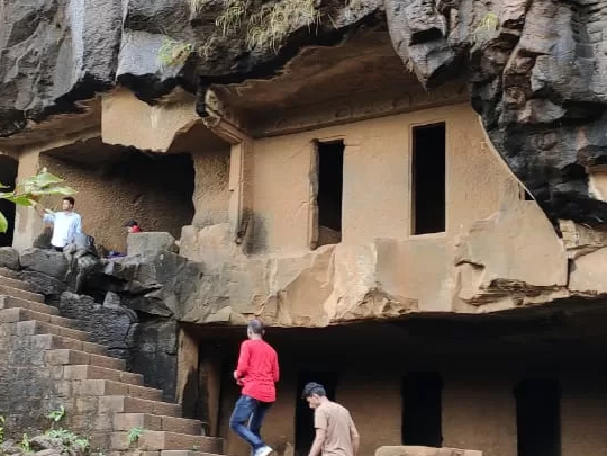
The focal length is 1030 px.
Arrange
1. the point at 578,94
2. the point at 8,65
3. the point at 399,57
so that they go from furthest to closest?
the point at 8,65 > the point at 399,57 > the point at 578,94

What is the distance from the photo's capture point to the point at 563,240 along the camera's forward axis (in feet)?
33.1

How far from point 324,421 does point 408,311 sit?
9.35 ft

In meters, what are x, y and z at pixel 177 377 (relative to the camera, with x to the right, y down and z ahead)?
(-1.54, 1.81, 12.42)

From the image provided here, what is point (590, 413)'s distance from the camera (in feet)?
41.4

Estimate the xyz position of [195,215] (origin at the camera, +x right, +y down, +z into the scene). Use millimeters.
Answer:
(-1487, -170, 14004)

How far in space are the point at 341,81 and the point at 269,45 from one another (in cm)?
115

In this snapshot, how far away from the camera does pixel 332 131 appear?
12.8 m

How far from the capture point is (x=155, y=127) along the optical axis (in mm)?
13064

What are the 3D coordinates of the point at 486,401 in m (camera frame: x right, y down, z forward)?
(2.20, 2.12, 13.06)

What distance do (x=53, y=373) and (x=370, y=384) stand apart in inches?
195

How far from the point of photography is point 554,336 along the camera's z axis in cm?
1186

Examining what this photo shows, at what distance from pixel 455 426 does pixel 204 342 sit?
129 inches

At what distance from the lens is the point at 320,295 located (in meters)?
11.8

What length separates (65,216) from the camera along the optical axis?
13.3 meters

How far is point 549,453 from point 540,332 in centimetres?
309

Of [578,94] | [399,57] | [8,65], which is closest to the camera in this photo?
[578,94]

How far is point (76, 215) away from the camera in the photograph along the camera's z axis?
528 inches

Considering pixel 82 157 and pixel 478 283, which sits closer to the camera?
pixel 478 283

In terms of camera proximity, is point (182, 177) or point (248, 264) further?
point (182, 177)

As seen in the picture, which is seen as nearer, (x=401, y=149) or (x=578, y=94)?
(x=578, y=94)

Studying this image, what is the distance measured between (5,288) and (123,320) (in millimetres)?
1585

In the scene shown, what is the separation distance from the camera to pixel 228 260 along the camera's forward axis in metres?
12.5
